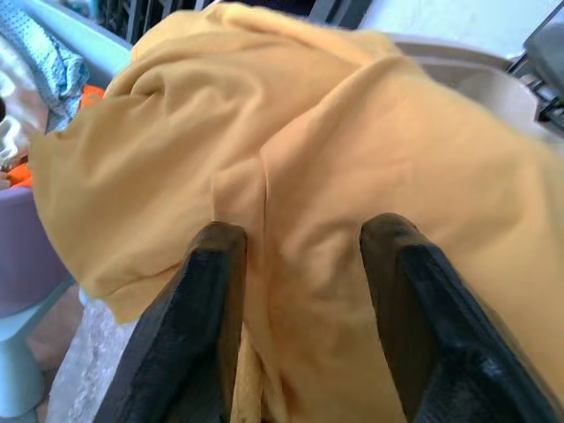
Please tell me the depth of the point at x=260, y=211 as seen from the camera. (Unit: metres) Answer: Somewhere near 0.104 m.
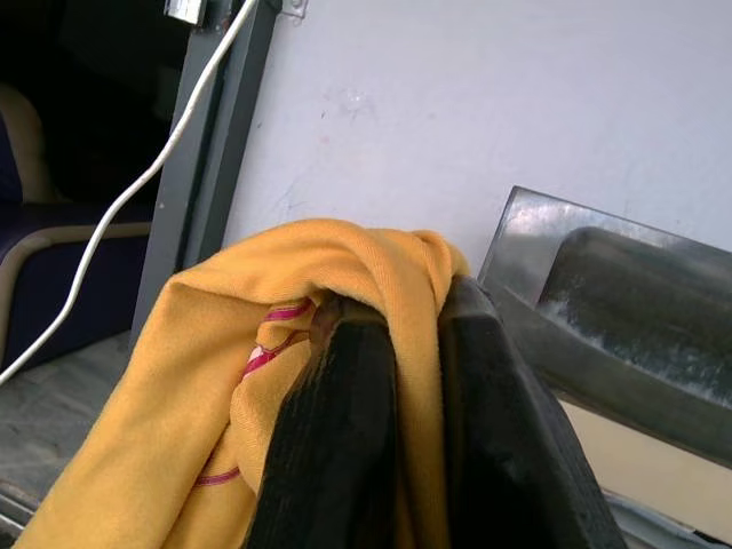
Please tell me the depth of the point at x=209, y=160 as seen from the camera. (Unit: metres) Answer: Somewhere near 0.634 m.
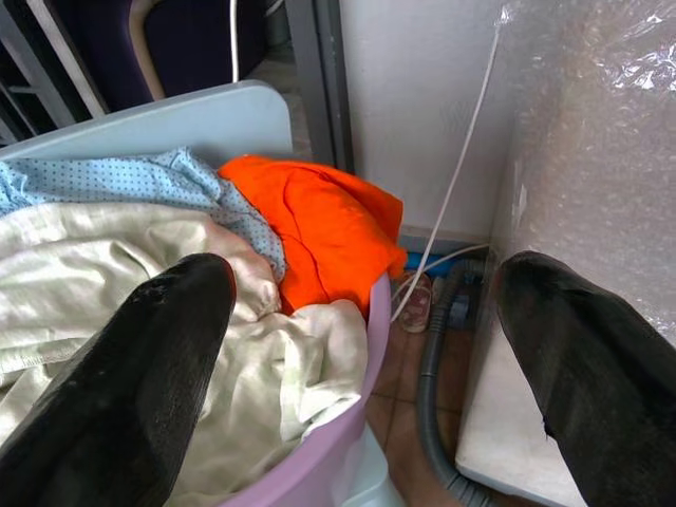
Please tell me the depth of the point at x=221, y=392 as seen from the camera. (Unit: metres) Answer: Somewhere near 0.302 m.
